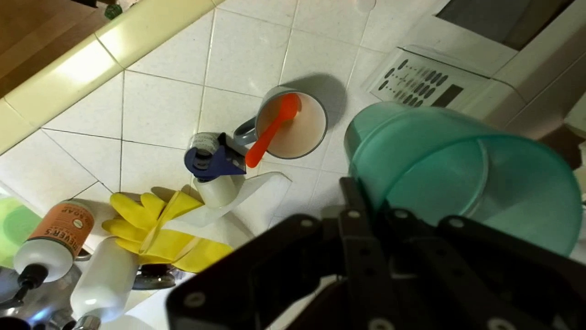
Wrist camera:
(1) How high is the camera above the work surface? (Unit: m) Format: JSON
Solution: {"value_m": 0.514}
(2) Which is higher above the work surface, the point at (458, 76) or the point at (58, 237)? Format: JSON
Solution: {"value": "point at (458, 76)"}
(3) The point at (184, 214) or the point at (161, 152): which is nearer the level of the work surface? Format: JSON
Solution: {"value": "point at (161, 152)"}
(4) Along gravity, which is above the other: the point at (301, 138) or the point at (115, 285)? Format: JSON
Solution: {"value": "point at (115, 285)"}
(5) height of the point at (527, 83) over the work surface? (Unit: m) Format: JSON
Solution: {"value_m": 0.259}
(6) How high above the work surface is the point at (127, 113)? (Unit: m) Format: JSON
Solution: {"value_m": 0.000}
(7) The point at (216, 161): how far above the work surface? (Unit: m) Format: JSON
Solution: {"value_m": 0.055}
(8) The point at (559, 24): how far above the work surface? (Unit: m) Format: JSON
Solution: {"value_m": 0.244}
